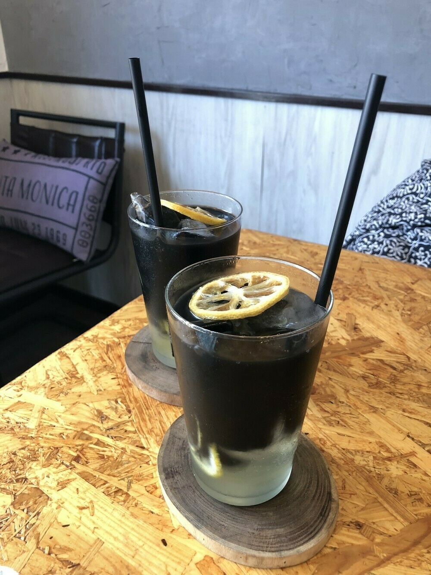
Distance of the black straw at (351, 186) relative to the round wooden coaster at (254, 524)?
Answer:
Estimated: 19.0 cm.
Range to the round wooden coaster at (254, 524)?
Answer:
Looks like 36.5 cm.
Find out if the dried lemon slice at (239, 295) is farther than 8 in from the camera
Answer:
yes
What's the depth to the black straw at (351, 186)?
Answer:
It's about 33.1 cm away.
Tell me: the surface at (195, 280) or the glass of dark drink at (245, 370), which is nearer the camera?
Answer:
That would be the glass of dark drink at (245, 370).
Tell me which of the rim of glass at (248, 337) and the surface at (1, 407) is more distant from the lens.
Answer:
The surface at (1, 407) is further.
